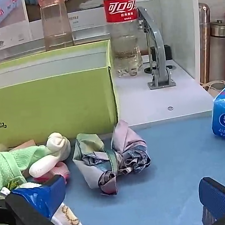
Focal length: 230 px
How far does the cream rolled sock at (54, 154) lie from the point of view of this shot in inches?

10.0 inches.

How far does the green box at (33, 108) lie from the point of view of this shot in inches?

11.3 inches.

How far does the spot at (216, 25) lie from the point of view of this shot in inches?

20.8 inches.

How far does the grey-pink knotted cloth at (113, 157) lie from the point of view of this shot in inches?

9.7 inches.

How far does the spot at (84, 138) lie from the point of view of this shot in inches?

10.2 inches.

How far does the spot at (184, 132) lie from the point of view of this shot in inches?

11.8 inches.

